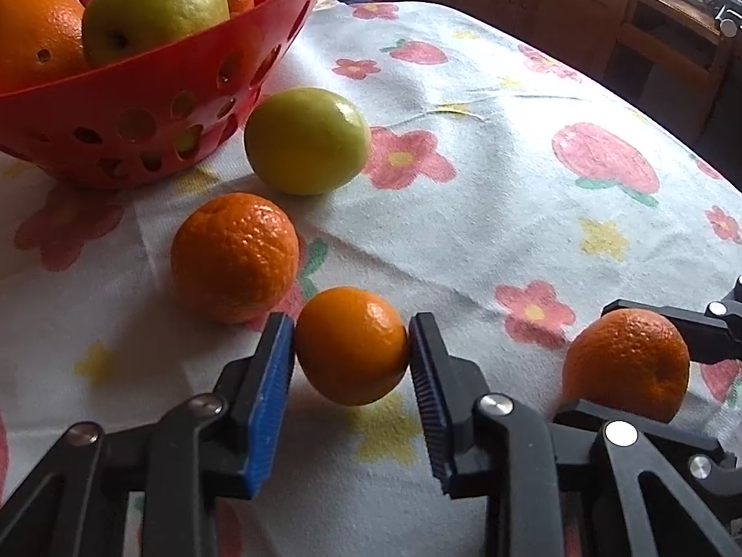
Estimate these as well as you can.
Looking at the picture, what's the actual width of the green fruit at (308, 141), in metres? -> 0.055
Could you figure out which of the flowery cloth at (496, 188) and the red basket at (140, 147) is farther away? -> flowery cloth
